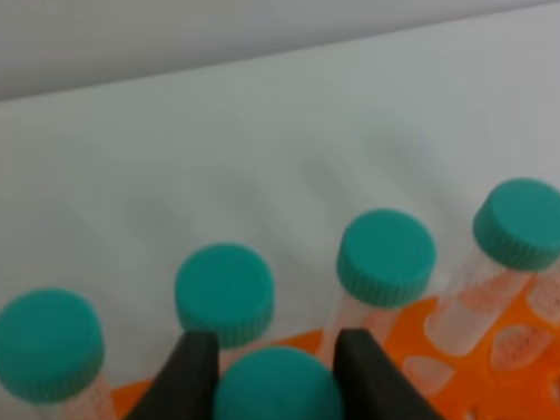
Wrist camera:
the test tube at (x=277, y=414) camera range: 10.3cm
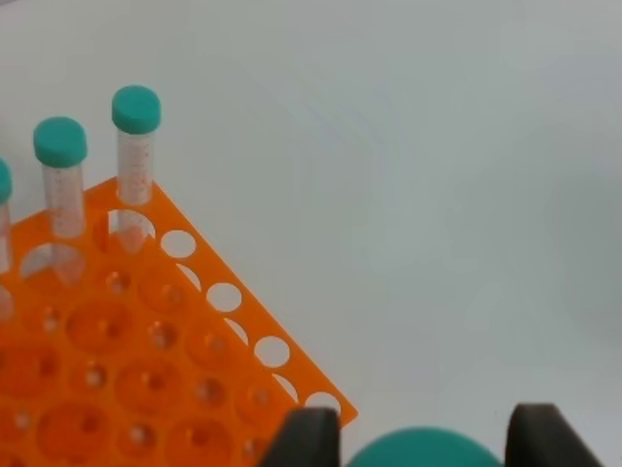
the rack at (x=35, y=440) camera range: 40.9cm
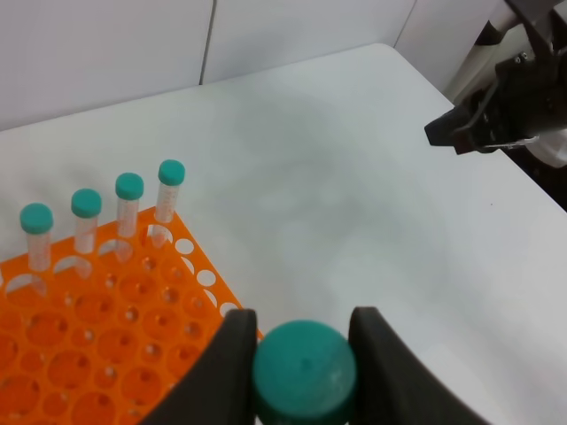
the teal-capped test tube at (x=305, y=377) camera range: 10.3cm
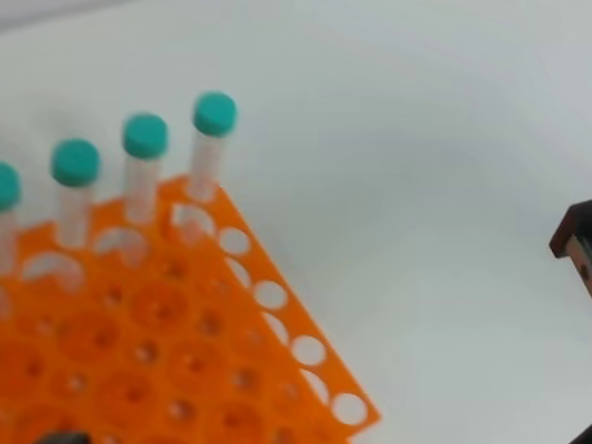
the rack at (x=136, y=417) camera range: 41.5cm
